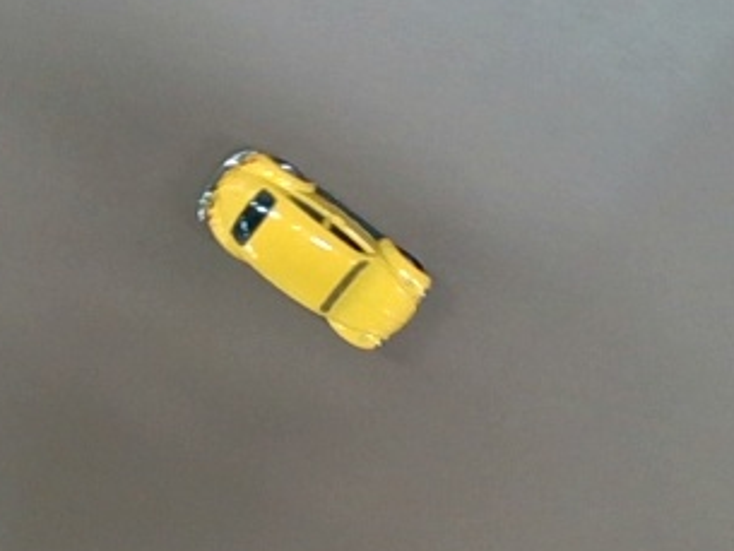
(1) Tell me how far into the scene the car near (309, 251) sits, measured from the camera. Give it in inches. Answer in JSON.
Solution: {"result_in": 15.6}
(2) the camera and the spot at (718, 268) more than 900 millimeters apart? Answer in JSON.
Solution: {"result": false}
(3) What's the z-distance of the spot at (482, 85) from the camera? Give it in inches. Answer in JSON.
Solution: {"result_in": 16.2}
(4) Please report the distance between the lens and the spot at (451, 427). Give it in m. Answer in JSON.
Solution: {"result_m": 0.461}
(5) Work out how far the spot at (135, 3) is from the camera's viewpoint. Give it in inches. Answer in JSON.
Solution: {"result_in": 15.7}
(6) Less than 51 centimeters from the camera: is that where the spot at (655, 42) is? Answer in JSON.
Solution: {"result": true}
